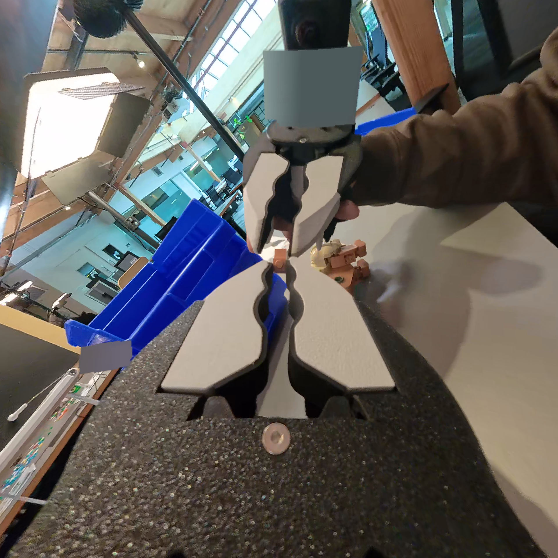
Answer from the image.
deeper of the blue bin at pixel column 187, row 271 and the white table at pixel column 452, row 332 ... the blue bin
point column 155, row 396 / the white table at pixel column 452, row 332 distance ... 9.7 inches
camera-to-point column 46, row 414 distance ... 15.7 inches
